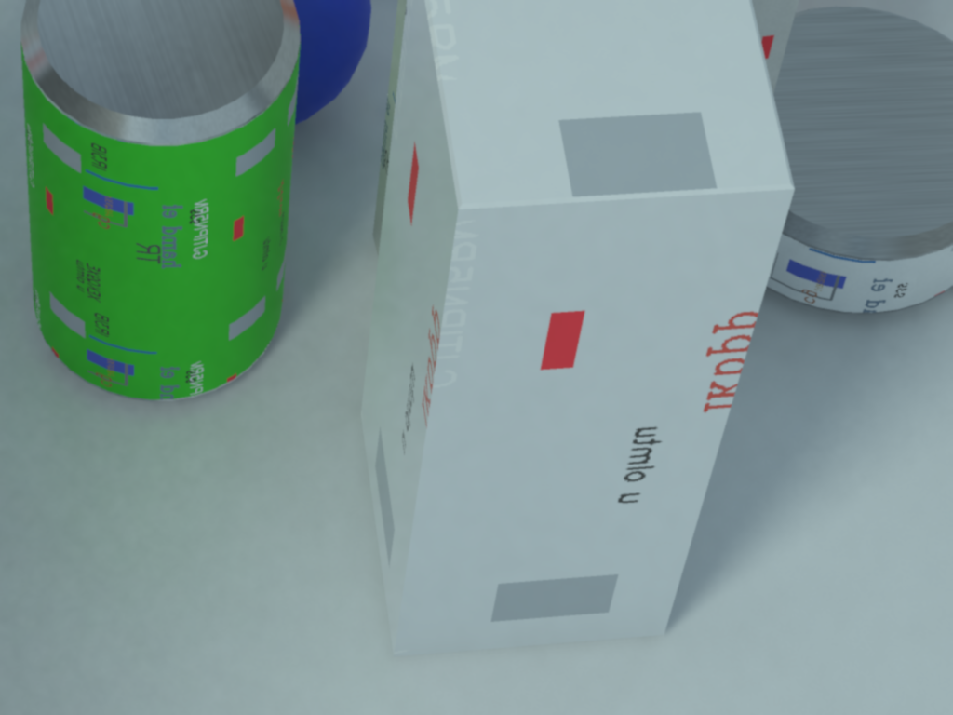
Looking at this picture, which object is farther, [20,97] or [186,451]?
[20,97]

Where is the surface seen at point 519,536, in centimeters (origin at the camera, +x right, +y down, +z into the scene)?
(1.0, 4.3, 77.4)

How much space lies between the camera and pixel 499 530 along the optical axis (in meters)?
0.77

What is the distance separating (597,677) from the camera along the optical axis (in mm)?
822

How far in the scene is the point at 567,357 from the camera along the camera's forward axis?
0.71 m

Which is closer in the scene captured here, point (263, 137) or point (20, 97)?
point (263, 137)

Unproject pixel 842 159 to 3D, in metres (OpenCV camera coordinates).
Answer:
(0.098, -0.053, 0.872)

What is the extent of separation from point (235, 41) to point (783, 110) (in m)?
0.18

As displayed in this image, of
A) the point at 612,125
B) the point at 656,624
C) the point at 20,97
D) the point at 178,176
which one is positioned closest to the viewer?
the point at 612,125

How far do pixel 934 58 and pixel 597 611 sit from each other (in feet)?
0.63

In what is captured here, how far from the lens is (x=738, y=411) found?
86.8 cm

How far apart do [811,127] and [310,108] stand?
0.14m

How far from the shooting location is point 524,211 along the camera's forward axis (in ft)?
2.16

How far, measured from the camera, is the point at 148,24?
30.18 inches

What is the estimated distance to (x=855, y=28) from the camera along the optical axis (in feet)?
2.94

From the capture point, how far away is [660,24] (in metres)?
0.68

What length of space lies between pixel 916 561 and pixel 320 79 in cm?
20.2

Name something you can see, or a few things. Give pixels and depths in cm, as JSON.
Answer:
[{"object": "can", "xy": [159, 185], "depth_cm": 76.8}]
